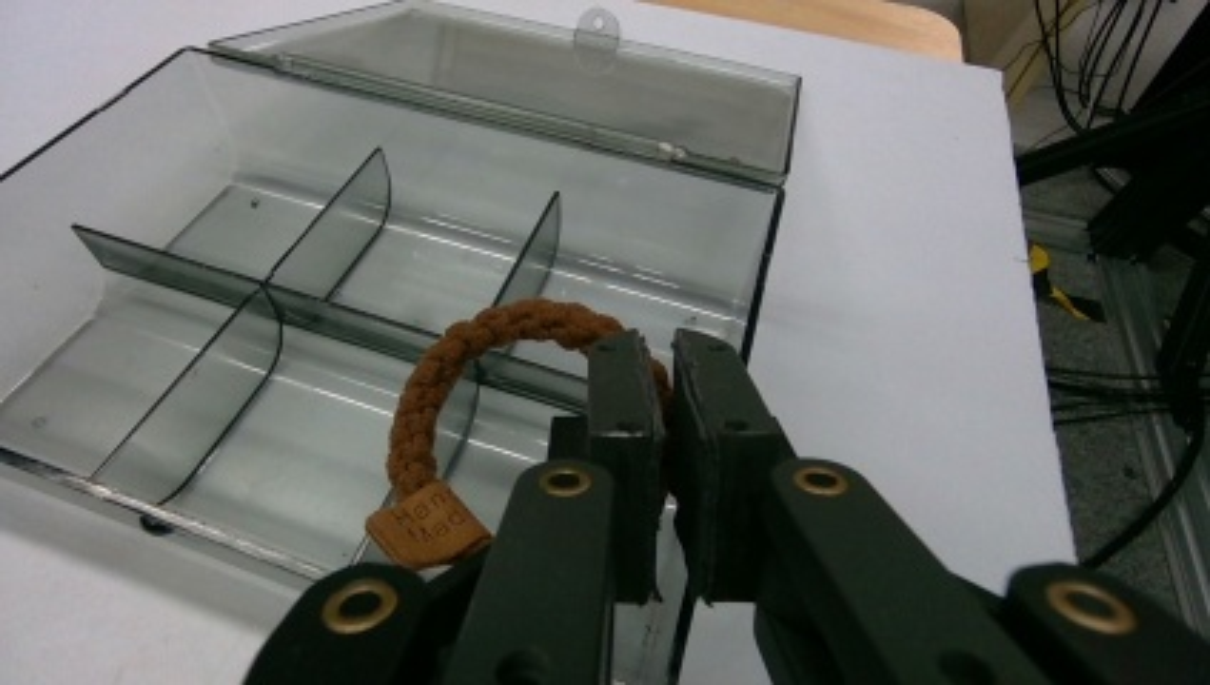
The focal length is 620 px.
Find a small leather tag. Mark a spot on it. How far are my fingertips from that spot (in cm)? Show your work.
Where the fingertips would meet: at (653, 378), depth ≈ 11.2 cm
Small leather tag: at (426, 532), depth ≈ 8.0 cm
Ahead = object depth − fingertip depth = 8.0 − 11.2 = -3.2 cm
Right of the fingertips ≈ -3.2 cm
Down from the fingertips ≈ 1.8 cm
Straight-line distance = √(ahead² + right² + down²) = √((-3.2)² + (-3.2)² + 1.8²) = 4.9 cm
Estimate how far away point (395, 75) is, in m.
0.252
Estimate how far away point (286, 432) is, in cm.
15.9
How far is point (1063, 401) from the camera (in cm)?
95.7
